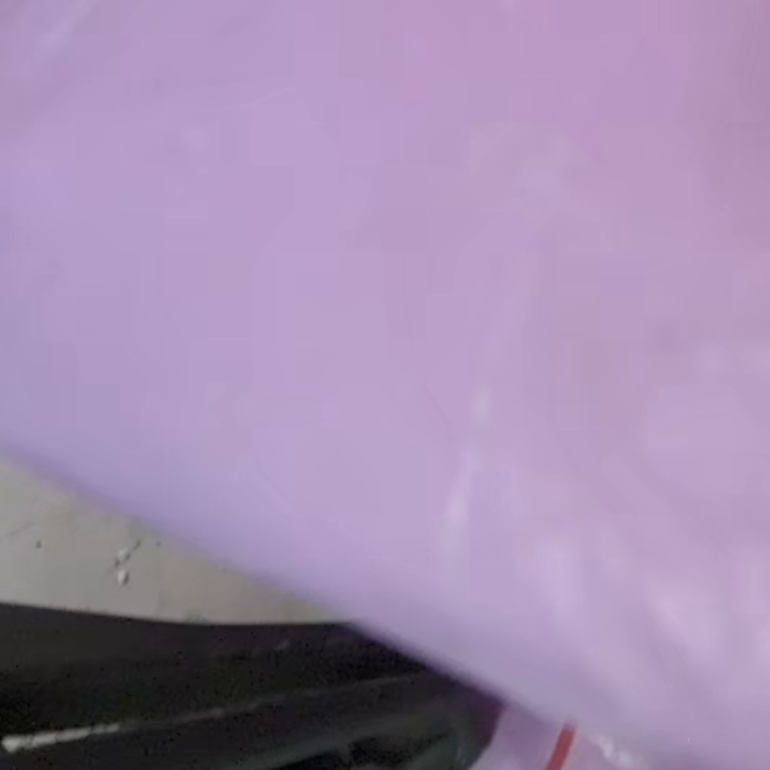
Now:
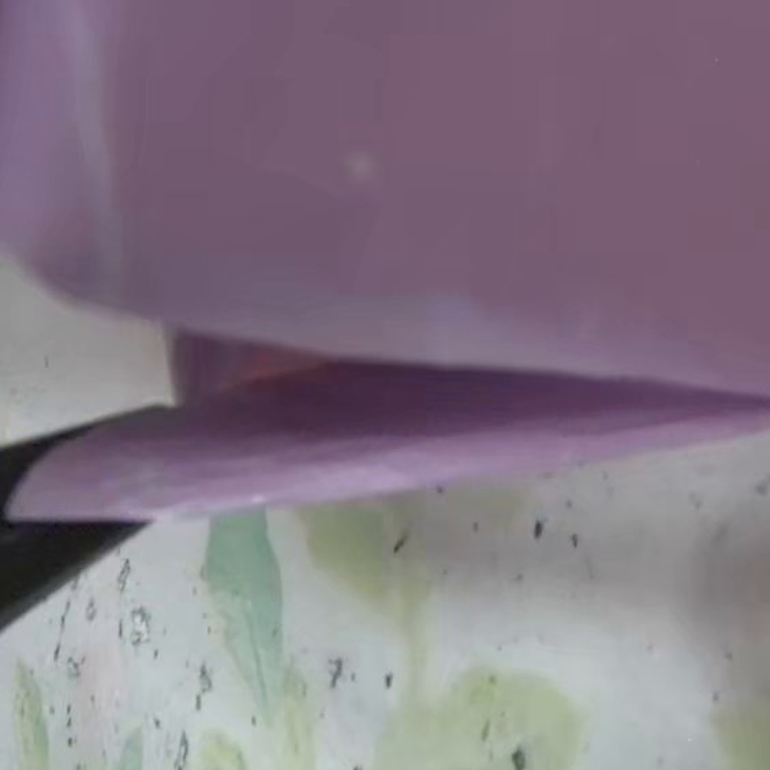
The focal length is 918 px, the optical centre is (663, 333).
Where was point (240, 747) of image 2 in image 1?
out of view
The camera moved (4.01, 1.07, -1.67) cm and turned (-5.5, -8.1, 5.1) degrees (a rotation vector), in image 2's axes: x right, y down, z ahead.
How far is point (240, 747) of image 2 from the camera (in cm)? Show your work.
Same point in image 1: out of view, so can't triangulate
Depth by eye ≈ 19.8 cm
